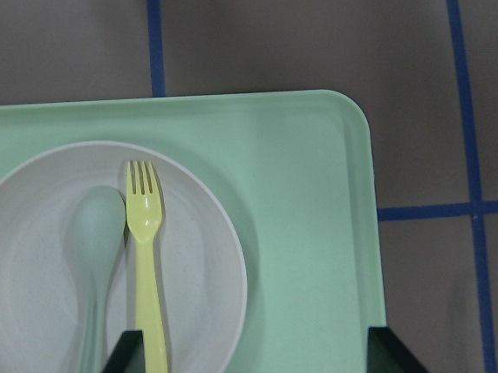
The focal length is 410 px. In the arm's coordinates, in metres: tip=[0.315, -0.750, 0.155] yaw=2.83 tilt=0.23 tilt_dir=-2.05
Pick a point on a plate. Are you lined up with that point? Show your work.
Plate: at (205, 274)
Spot straight below the gripper: (236, 300)
Error right in the image: about -0.021 m
Error up in the image: about 0.017 m
Image right, in the arm's axes = (cos(yaw), sin(yaw)) = (cos(2.83), sin(2.83)) = (-0.952, 0.307)
Image up, in the arm's axes = (-sin(yaw), cos(yaw)) = (-0.307, -0.952)
Move = error right * image right + error up * image up = -0.021 * (-0.952, 0.307) + 0.017 * (-0.307, -0.952) = (0.015, -0.023) m
New position = tip + move = (0.315, -0.750) + (0.015, -0.023) = (0.330, -0.773) m
Length of the move = sqrt(0.015^2 + (-0.023)^2) = 0.027 m
Lined up (within 0.02 m)? 0.027 >= 0.02, so no
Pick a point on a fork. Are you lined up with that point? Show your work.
Fork: at (149, 290)
Spot straight below the gripper: (236, 300)
Error right in the image: about -0.061 m
Error up in the image: about 0.007 m
Image right, in the arm's axes = (cos(yaw), sin(yaw)) = (cos(2.83), sin(2.83)) = (-0.952, 0.307)
Image up, in the arm's axes = (-sin(yaw), cos(yaw)) = (-0.307, -0.952)
Move = error right * image right + error up * image up = -0.061 * (-0.952, 0.307) + 0.007 * (-0.307, -0.952) = (0.056, -0.025) m
New position = tip + move = (0.315, -0.750) + (0.056, -0.025) = (0.371, -0.775) m
Length of the move = sqrt(0.056^2 + (-0.025)^2) = 0.061 m
Lined up (within 0.02 m)? 0.061 >= 0.02, so no
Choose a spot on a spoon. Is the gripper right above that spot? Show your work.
Spoon: at (95, 247)
Spot straight below the gripper: (236, 300)
Error right in the image: about -0.096 m
Error up in the image: about 0.038 m
Image right, in the arm's axes = (cos(yaw), sin(yaw)) = (cos(2.83), sin(2.83)) = (-0.952, 0.307)
Image up, in the arm's axes = (-sin(yaw), cos(yaw)) = (-0.307, -0.952)
Move = error right * image right + error up * image up = -0.096 * (-0.952, 0.307) + 0.038 * (-0.307, -0.952) = (0.080, -0.066) m
New position = tip + move = (0.315, -0.750) + (0.080, -0.066) = (0.395, -0.816) m
Length of the move = sqrt(0.080^2 + (-0.066)^2) = 0.104 m
Lined up (within 0.02 m)? 0.104 >= 0.02, so no
